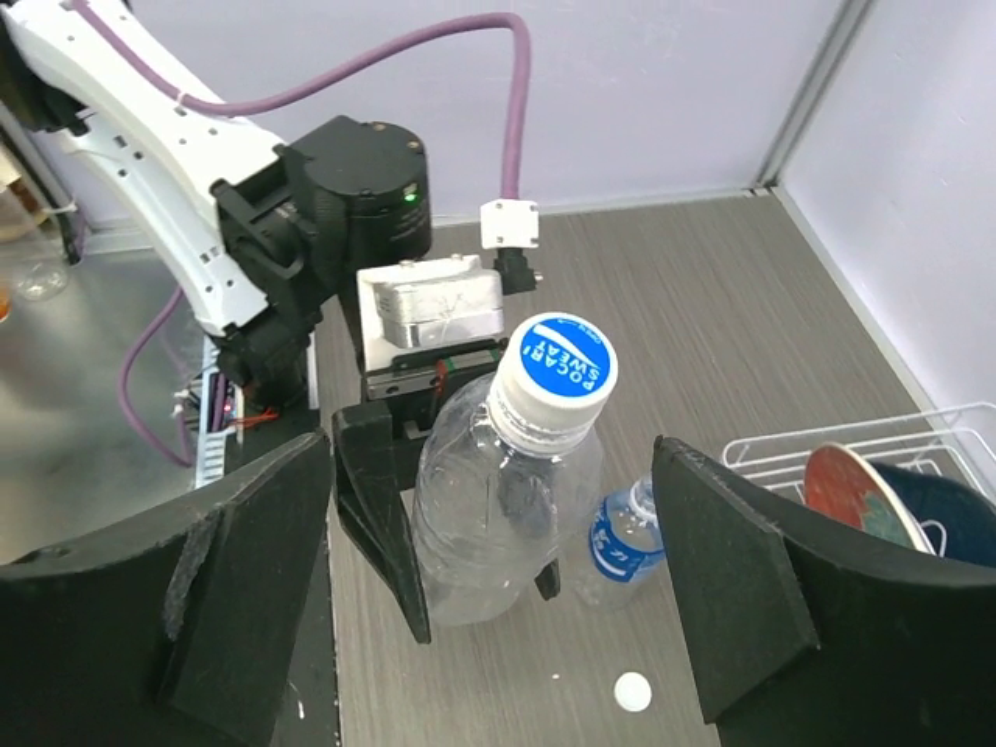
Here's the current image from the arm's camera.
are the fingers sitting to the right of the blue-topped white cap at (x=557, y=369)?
No
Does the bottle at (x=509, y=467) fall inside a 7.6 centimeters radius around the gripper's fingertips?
Yes
